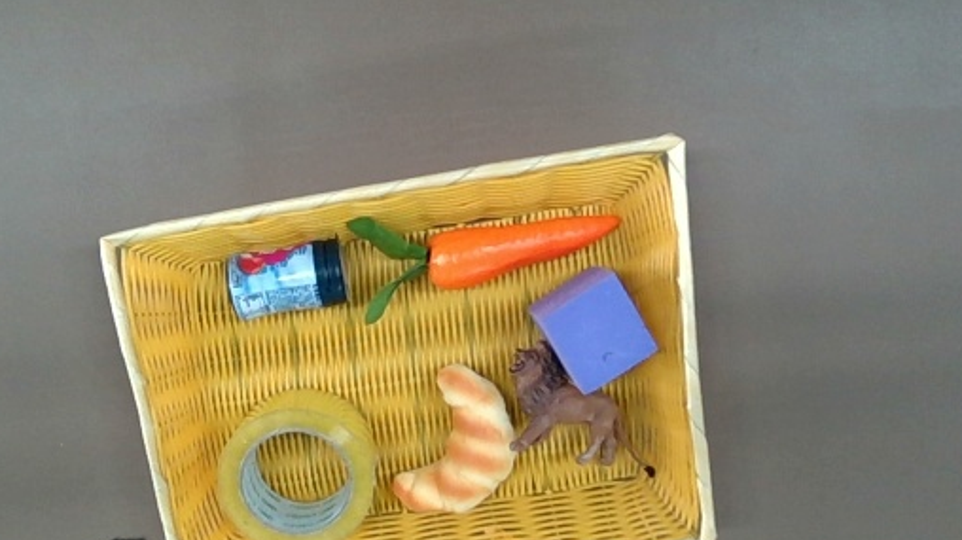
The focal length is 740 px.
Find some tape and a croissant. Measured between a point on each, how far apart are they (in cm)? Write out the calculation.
Tape: pixel (283, 523), depth ≈ 53.6 cm
Croissant: pixel (476, 463), depth ≈ 53.1 cm
Gap across the image ≈ 14.8 cm
Depth gap = 53.6 - 53.1 = 0.5 cm
Straight-line distance = √(gap across the image² + depth gap²) = √(14.8² + 0.5²) = 14.8 cm
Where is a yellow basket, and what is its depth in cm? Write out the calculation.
Location: (207, 366)
Edges: (144, 437), (693, 342)
Span in pixels = √((693 - 144)² + (437 - 342)²) = 557 px
Physical span ≈ 38.0 cm
Distance = focal length · physical span / span in pixels = 740 · 38.0 / 557 = 50.5 cm
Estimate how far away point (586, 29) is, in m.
0.523
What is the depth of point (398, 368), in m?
0.558
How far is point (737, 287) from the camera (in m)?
0.549
